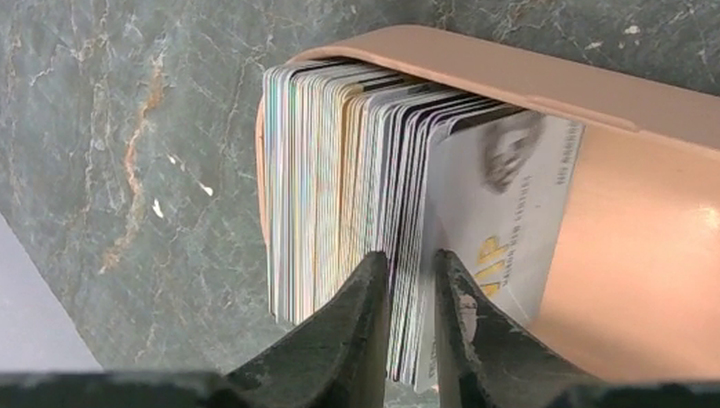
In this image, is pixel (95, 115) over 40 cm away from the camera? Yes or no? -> no
